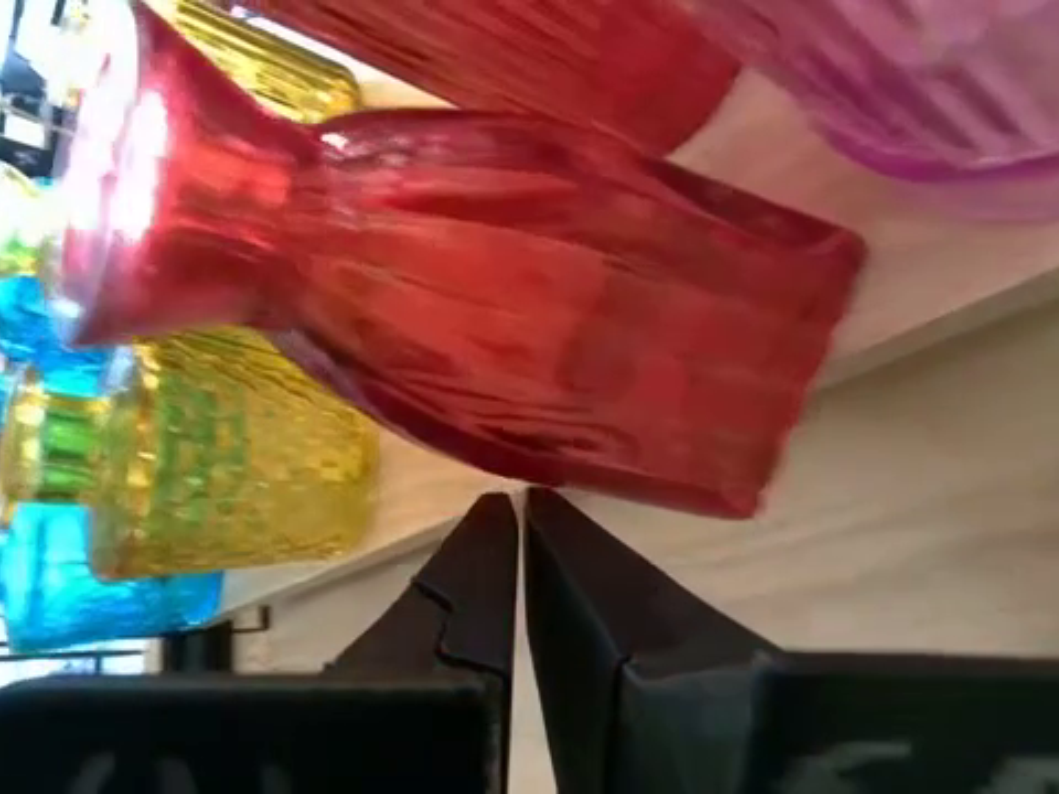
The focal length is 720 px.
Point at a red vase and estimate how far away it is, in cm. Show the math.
Location: (561, 305)
Edge pixels: (394, 426), (491, 114)
Apparent size = √((491 - 394)² + (426 - 114)²) = 327 px
Physical size ≈ 4.8 cm
Distance from the camera = focal length · physical size / apparent size = 720 · 4.8 / 327 = 10.6 cm
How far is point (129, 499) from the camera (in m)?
0.19
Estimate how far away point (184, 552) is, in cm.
19.8
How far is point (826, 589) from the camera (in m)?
0.16
